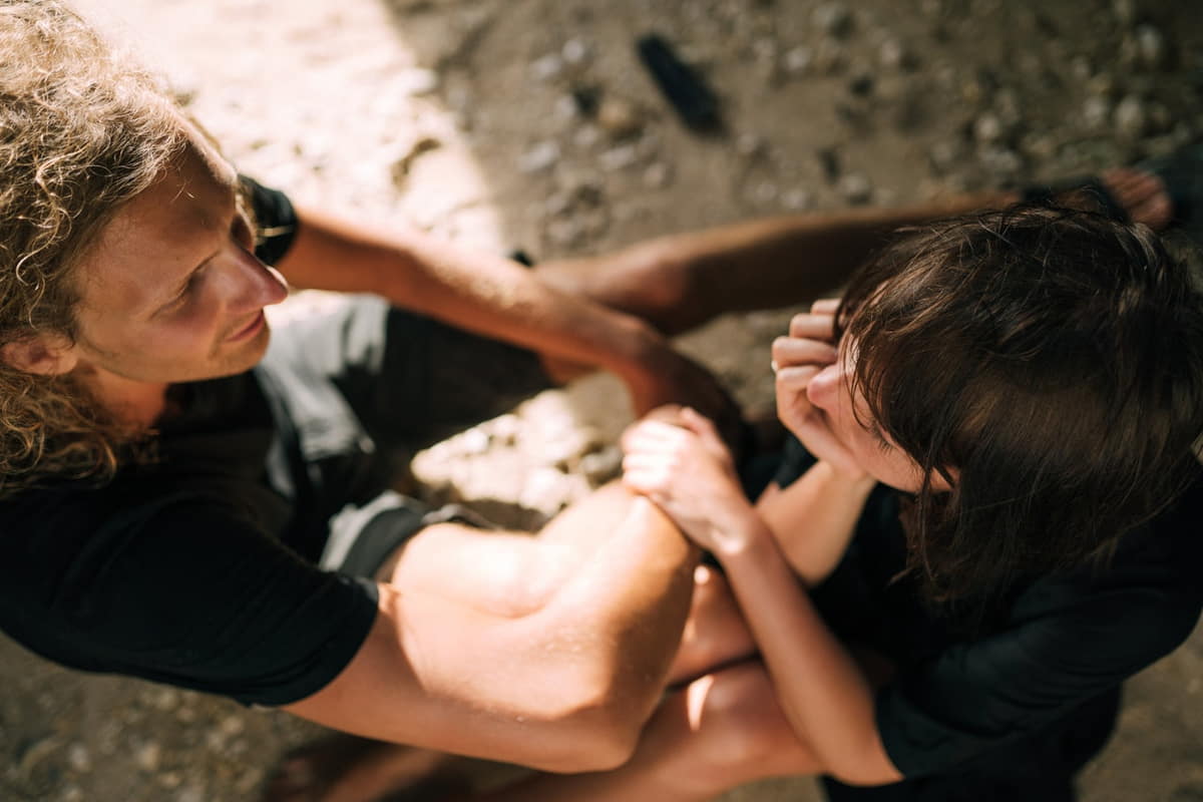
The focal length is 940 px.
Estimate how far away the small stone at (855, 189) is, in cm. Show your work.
Endpoints: (837, 189), (873, 189)
Actual span ~ 9.5 cm
Span in pixels = 873 - 837 = 36 px
Depth = focal length * actual span / span in pixels = 940 * 9.5 / 36 = 248.1 cm
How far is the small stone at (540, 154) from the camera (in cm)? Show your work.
Endpoints: (520, 165), (559, 146)
Actual span ~ 12.0 cm
Span in pixels = sqrt((559 - 520)**2 + (165 - 146)**2) = 43 px
Depth = focal length * actual span / span in pixels = 940 * 12.0 / 43 = 262.3 cm
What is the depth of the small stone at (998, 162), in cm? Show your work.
Endpoints: (978, 154), (1023, 167)
Actual span ~ 12.4 cm
Span in pixels = sqrt((1023 - 978)**2 + (167 - 154)**2) = 47 px
Depth = focal length * actual span / span in pixels = 940 * 12.4 / 47 = 248.0 cm
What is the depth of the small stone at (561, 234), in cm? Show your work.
Endpoints: (544, 234), (583, 234)
Actual span ~ 10.2 cm
Span in pixels = 583 - 544 = 39 px
Depth = focal length * actual span / span in pixels = 940 * 10.2 / 39 = 245.8 cm
